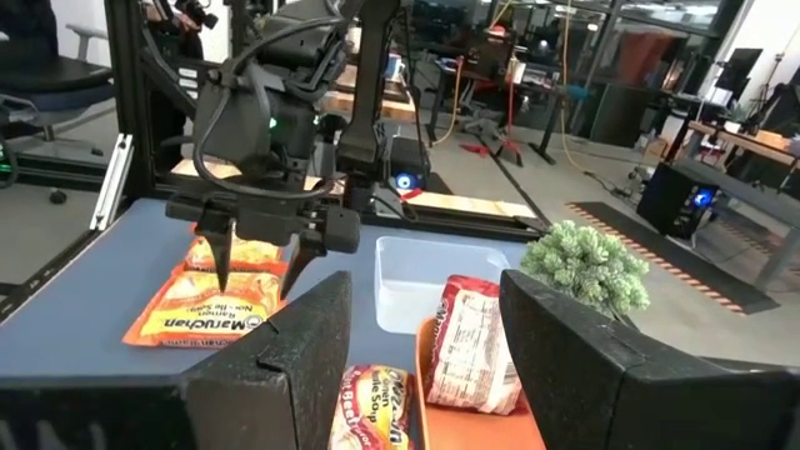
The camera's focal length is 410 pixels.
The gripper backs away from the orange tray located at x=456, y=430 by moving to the left.
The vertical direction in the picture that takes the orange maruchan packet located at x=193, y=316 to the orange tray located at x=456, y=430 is down.
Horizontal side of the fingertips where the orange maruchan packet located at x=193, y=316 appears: left
